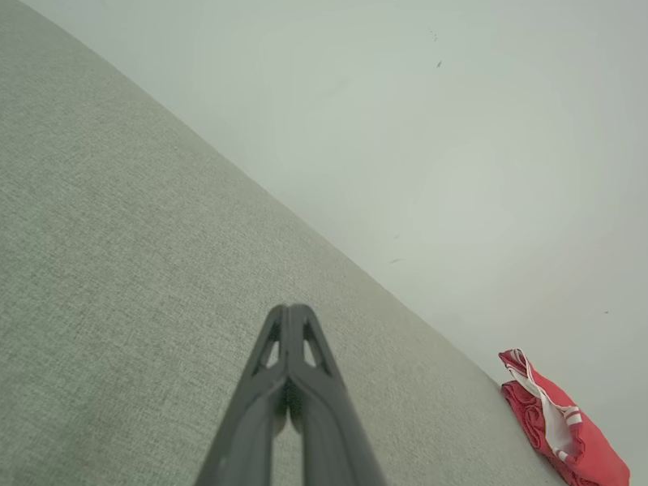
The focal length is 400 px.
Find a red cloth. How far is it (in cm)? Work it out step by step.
Pixel: (572, 444)
Opposite edges: (548, 460), (592, 423)
Span in pixels = sqrt((592 - 548)^2 + (460 - 423)^2) = 57 px
Real span ≈ 6.5 cm
Depth = focal length * real span / span in pixels = 400 * 6.5 / 57 = 45.6 cm
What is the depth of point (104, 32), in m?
0.506
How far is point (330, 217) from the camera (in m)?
0.633
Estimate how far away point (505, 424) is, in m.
0.428
